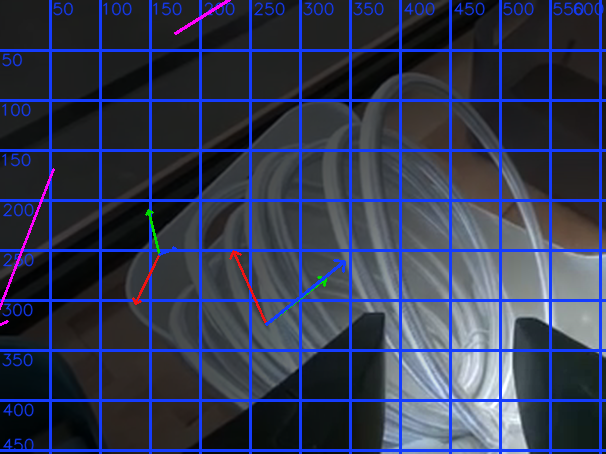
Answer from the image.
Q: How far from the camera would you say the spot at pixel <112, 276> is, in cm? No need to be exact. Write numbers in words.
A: thirty-three centimetres
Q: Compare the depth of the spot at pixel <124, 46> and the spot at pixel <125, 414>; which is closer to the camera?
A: the spot at pixel <125, 414>
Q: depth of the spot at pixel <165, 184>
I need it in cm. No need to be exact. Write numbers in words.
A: thirty-five centimetres
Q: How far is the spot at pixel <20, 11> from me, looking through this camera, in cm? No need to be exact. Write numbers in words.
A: two hundred ten centimetres
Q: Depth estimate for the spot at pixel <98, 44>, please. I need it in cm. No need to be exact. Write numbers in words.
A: one hundred ninety-eight centimetres
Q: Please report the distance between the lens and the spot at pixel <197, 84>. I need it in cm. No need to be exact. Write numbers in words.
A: one hundred eighty-four centimetres
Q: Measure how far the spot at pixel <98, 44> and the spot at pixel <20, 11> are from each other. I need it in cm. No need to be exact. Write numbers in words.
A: thirty-four centimetres
